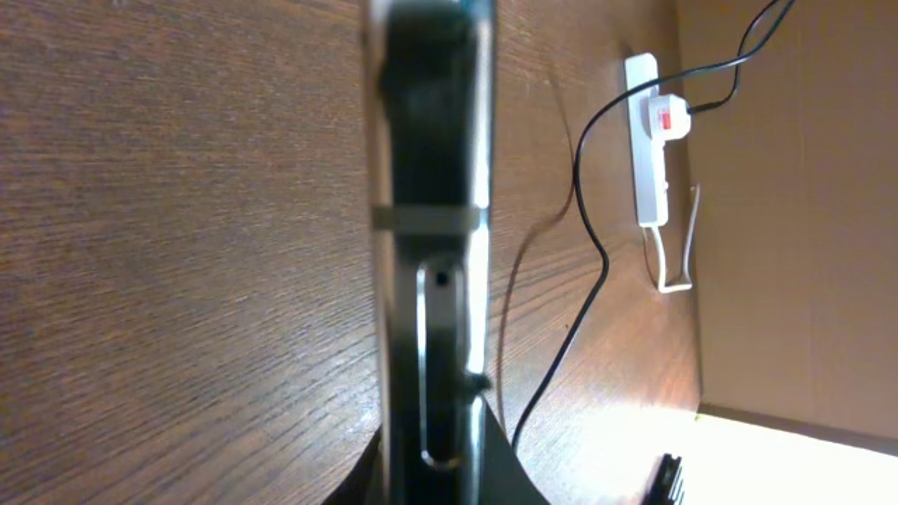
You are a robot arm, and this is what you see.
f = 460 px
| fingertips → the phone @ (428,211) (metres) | 0.05 |
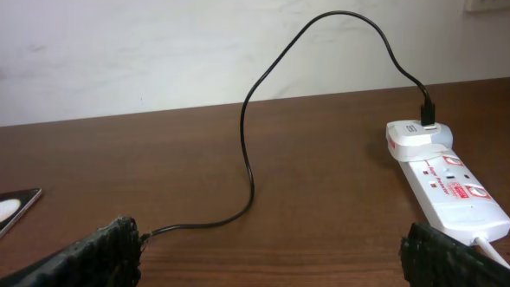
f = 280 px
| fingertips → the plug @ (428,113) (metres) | 0.32 |
